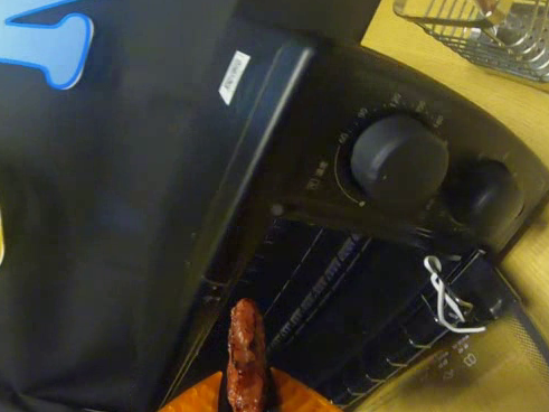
Operator: Using depth, how far is the black electric oven @ column 349, row 184 from the point at column 140, row 186, in millimeters?
Robot: Around 396 mm.
Operator: Give me the depth of the black electric oven @ column 349, row 184. Report lengths in millimeters.
Robot: I'd say 136 mm.
Operator: Would the point at column 19, row 247 be more than 360 mm from the camera in this shot? Write 1 for yes and 0 for no.
Robot: 1
Operator: Which object lies further away from the lens, the point at column 375, row 131 or the point at column 35, row 333?
Robot: The point at column 35, row 333 is further.
Operator: So how far away from us is the food @ column 246, row 361 in this picture, in millimeters?
Robot: The camera is 105 mm from the food @ column 246, row 361.
Operator: Is the point at column 433, row 171 or is the point at column 31, row 124 the farther one from the camera?
Robot: The point at column 31, row 124, by depth.
